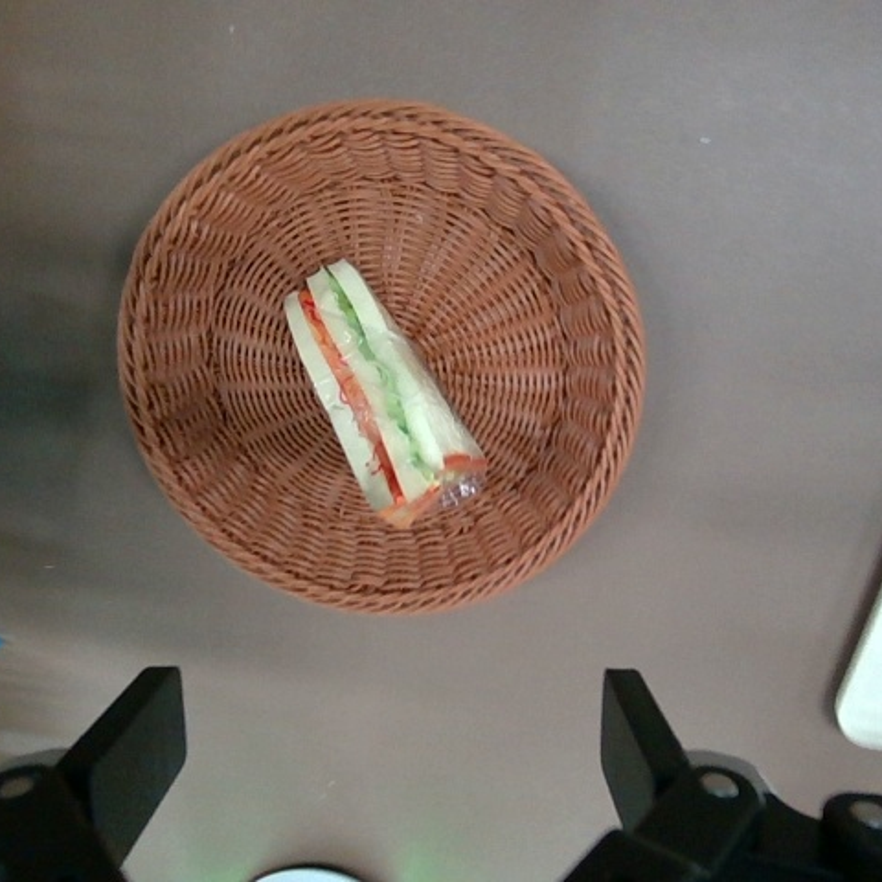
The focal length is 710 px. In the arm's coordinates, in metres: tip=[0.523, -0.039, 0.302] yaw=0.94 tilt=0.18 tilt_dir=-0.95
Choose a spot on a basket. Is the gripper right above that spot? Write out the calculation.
Basket: pixel (210, 258)
Spot straight below the gripper: (447, 417)
Gap right in the picture ≈ -0.138 m
Gap up in the picture ≈ 0.077 m
Picture right, in the arm's axes = (cos(yaw), sin(yaw)) = (cos(0.94), sin(0.94)) = (0.590, 0.808)
Picture up, in the arm's axes = (-sin(yaw), cos(yaw)) = (-0.808, 0.590)
Move = gap right × picture right + gap up × picture up = -0.138 × (0.590, 0.808) + 0.077 × (-0.808, 0.590) = (-0.144, -0.066) m
Goal = tip + move = (0.523, -0.039) + (-0.144, -0.066) = (0.379, -0.105) m
Length of the move = √((-0.144)² + (-0.066)²) = 0.158 m
Lined up (within 0.02 m)? 0.158 ≥ 0.02, so no
